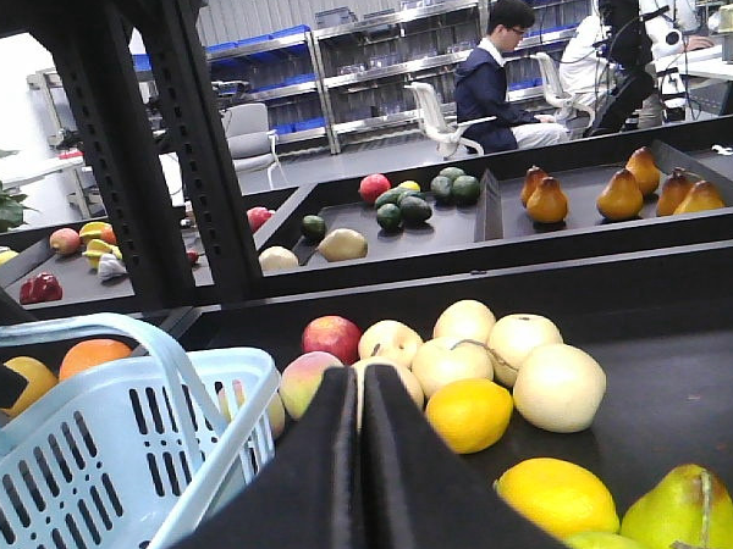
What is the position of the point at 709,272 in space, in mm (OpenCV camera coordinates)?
(419, -3, 754)

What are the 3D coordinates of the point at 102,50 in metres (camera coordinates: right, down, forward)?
(-0.364, -0.309, 0.825)

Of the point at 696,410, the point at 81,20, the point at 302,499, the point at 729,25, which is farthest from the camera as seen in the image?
the point at 729,25

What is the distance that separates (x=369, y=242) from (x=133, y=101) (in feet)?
1.810

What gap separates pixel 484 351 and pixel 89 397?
1.242 ft

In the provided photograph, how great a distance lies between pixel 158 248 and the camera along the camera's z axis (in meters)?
0.916

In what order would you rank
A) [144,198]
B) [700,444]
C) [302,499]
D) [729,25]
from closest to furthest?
1. [302,499]
2. [700,444]
3. [144,198]
4. [729,25]

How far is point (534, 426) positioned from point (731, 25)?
2449 millimetres

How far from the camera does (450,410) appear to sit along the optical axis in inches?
22.00

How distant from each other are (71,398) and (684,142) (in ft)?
4.740

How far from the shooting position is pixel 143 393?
21.07 inches

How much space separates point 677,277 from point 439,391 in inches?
14.75

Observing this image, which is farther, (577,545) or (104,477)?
(104,477)

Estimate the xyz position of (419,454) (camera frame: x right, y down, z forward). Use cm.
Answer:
(0.7, 2.5, 8.5)

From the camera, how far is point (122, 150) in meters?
0.861

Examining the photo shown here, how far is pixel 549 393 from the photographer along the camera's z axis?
0.549 m

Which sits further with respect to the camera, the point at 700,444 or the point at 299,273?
the point at 299,273

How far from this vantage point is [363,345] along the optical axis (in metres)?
0.702

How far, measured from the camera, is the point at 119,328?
1.133ft

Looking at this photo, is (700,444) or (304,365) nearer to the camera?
(700,444)

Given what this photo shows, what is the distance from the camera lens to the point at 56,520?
1.570ft

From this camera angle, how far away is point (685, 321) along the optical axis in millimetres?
730

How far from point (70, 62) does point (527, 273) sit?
2.189ft
